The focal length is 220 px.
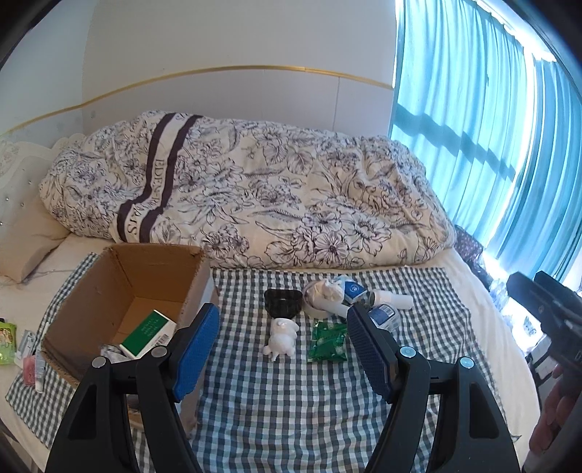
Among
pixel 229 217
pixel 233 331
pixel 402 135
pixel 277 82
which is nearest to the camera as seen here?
pixel 233 331

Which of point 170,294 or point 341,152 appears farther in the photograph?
point 341,152

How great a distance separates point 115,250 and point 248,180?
45.9cm

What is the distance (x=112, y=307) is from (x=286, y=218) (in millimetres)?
451

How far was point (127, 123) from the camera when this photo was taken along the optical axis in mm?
679

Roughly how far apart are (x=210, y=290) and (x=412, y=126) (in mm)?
1479

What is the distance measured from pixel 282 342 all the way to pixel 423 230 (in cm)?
46.5

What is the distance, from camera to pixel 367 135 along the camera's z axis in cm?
109.7

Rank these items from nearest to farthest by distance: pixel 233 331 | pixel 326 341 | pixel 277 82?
1. pixel 326 341
2. pixel 233 331
3. pixel 277 82

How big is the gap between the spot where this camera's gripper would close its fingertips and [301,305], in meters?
0.328

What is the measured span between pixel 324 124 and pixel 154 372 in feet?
4.186

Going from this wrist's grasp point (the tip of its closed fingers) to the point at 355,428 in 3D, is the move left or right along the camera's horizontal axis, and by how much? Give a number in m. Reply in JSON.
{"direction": "right", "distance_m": 0.111}

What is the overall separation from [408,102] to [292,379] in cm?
151.7

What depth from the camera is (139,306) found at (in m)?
0.409

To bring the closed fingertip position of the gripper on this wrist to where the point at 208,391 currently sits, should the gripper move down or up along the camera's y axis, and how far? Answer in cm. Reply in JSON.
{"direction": "down", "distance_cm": 18.9}

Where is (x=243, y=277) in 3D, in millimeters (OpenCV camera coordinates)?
(-89, 65, 510)

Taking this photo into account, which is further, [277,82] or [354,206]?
[277,82]

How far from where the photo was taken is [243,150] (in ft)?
2.375

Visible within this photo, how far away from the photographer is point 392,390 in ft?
0.199

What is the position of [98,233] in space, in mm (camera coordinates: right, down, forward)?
(-591, -53, 540)

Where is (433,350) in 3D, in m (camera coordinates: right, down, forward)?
(0.310, 0.208, 0.348)

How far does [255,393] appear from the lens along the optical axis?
29.9 centimetres

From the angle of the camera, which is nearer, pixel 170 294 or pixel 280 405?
pixel 280 405

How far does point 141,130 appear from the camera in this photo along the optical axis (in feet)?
2.104

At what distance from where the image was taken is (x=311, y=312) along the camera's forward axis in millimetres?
436

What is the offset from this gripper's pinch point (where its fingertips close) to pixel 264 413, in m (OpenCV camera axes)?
(-0.026, 0.211, 0.141)

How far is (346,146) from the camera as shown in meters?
0.729
